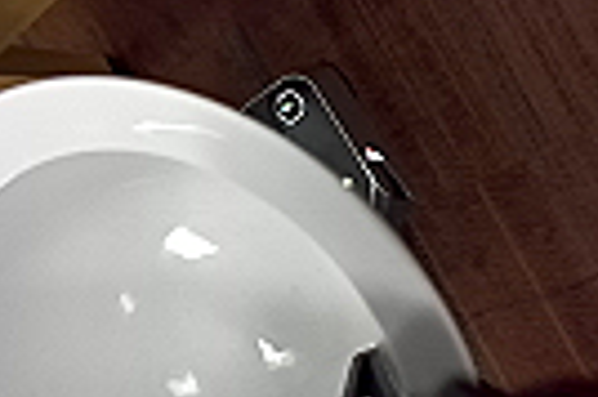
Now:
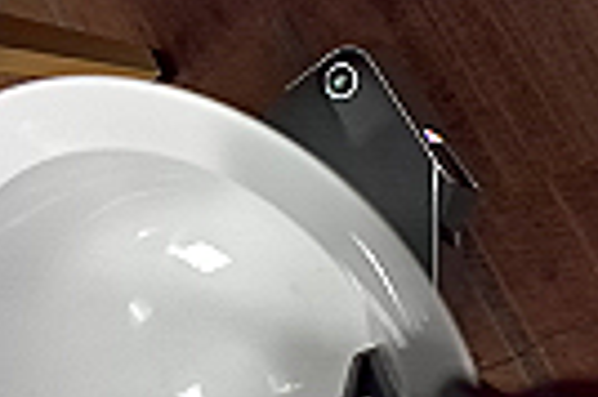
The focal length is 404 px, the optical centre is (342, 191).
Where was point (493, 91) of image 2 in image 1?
[429, 103]
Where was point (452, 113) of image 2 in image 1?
[395, 122]
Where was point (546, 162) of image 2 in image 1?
[475, 166]
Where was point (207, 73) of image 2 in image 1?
[164, 80]
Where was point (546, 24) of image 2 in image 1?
[473, 45]
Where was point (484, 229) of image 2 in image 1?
[424, 225]
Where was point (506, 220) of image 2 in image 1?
[442, 217]
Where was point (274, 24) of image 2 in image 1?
[228, 35]
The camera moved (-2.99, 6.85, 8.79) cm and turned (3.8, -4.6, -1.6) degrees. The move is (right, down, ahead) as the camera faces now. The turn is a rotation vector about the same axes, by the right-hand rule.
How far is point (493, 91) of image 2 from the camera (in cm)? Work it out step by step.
In image 1: (429, 103)
Lens distortion: small
With the camera's turn undone = (429, 103) rotated by (-3.8, 4.6, 1.6) degrees = (464, 132)
Shift in y = 132 - 91 = 41 px
Pixels from centre = 132 - 191 = -59 px
Depth = (focal length * move down - pixels from centre * move ahead) / shift = (404 * 6.85 - (-59) * 8.79) / 41 = (2767.4 - (-518.61)) / 41 = 3286.01 / 41 = 80.1 cm
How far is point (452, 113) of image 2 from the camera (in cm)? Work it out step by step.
In image 1: (395, 122)
Lens distortion: small
With the camera's turn undone = (395, 122) rotated by (-3.8, 4.6, 1.6) degrees = (429, 151)
Shift in y = 151 - 113 = 38 px
Pixels from centre = 151 - 191 = -40 px
Depth = (focal length * move down - pixels from centre * move ahead) / shift = (404 * 6.85 - (-40) * 8.79) / 38 = (2767.4 - (-351.6)) / 38 = 3119 / 38 = 82.1 cm
